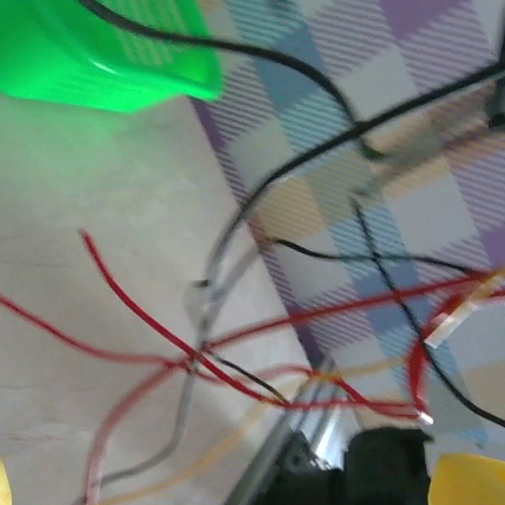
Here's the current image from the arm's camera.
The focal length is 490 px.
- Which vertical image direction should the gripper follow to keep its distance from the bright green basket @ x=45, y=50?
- Down.
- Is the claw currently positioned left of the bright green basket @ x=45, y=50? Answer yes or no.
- No.
